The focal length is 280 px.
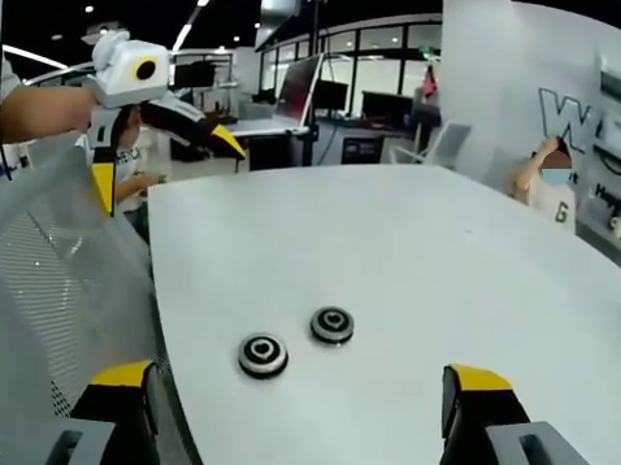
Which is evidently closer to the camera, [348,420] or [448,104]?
[348,420]

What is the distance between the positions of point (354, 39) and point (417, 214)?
3966 mm

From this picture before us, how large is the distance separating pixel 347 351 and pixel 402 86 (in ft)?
11.584

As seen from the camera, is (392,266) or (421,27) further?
(421,27)

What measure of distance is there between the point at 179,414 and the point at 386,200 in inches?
22.55

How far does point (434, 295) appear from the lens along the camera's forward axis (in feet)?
1.098

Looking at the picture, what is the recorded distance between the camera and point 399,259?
0.404 meters

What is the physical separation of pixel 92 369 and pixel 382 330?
279 mm

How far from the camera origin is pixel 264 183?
62.5cm

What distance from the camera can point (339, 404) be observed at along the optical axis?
19.7cm

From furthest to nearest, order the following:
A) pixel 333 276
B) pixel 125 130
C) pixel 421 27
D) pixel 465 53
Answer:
pixel 421 27
pixel 465 53
pixel 333 276
pixel 125 130

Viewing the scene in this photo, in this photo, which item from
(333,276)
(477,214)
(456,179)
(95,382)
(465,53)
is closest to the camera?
(95,382)

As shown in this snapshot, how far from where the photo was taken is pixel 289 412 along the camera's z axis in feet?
0.613

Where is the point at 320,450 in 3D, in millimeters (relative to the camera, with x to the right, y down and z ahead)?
(9, 164, 159)

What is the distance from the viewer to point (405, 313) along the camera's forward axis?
0.301m

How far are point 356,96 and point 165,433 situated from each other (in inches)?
164.06

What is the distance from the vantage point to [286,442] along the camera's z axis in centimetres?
16.3

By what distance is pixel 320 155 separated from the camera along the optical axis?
2106mm

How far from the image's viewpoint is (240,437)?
0.161 meters

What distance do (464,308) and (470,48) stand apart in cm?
245.4

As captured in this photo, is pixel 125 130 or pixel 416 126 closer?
pixel 125 130

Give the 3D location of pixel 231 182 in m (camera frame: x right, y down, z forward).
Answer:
(-0.183, -0.117, 0.616)

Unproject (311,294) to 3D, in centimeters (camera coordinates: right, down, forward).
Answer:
(0.1, 7.2, 31.6)
